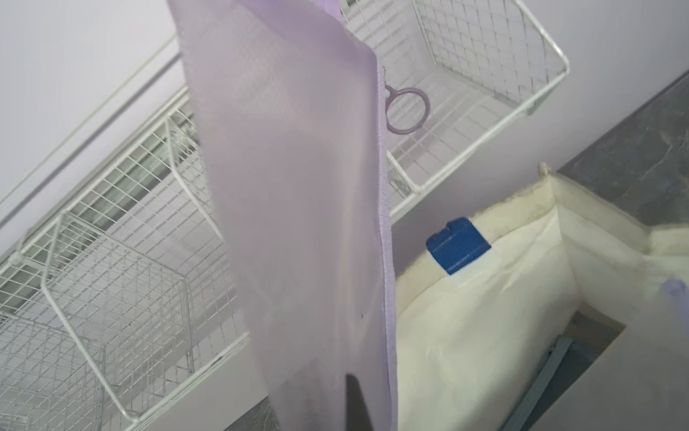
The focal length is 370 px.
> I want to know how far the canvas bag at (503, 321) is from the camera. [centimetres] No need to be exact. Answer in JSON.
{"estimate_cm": 35}
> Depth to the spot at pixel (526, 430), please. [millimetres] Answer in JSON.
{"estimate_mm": 378}
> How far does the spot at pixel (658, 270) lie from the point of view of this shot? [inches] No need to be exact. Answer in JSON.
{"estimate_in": 9}
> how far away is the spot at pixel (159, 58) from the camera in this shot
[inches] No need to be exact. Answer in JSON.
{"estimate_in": 11}
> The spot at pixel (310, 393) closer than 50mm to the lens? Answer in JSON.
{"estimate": false}
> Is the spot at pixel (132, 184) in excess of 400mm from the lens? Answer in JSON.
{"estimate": false}
